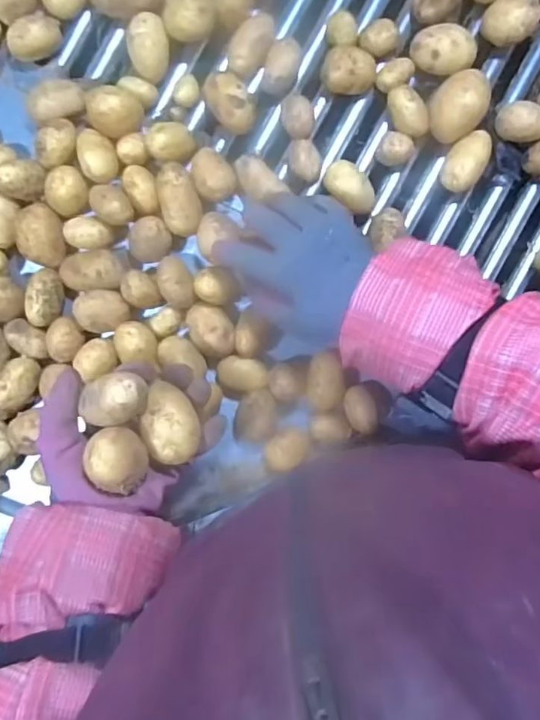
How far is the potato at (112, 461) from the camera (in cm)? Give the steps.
Opposite edges: (115, 426), (115, 494)
True size ≈ 4.9 cm
Size in the image = 494 - 426 = 68 px
Focal length ≈ 540 px
Depth = focal length * true size / size in the image = 540 * 4.9 / 68 = 38.9 cm
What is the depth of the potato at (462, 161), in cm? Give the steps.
Opposite edges: (482, 129), (451, 192)
True size ≈ 6.5 cm
Size in the image = sqrt((482 - 451)^2 + (192 - 129)^2) = 70 px
Depth = focal length * true size / size in the image = 540 * 6.5 / 70 = 50.1 cm
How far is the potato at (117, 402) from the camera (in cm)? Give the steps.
Opposite edges: (79, 398), (147, 398)
True size ≈ 4.8 cm
Size in the image = 147 - 79 = 68 px
Depth = focal length * true size / size in the image = 540 * 4.8 / 68 = 38.1 cm
